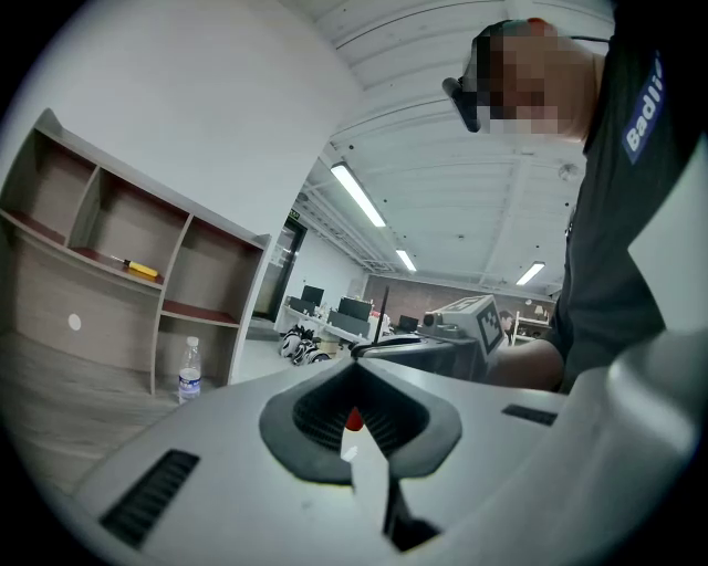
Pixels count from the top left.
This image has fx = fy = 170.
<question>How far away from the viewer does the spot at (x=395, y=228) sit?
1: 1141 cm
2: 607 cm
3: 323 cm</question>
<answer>3: 323 cm</answer>
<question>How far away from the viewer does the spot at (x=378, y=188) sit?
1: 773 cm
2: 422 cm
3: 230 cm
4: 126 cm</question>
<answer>3: 230 cm</answer>
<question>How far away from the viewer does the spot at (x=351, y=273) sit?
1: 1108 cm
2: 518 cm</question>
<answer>2: 518 cm</answer>
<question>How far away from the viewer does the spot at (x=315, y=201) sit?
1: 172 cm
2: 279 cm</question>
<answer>2: 279 cm</answer>
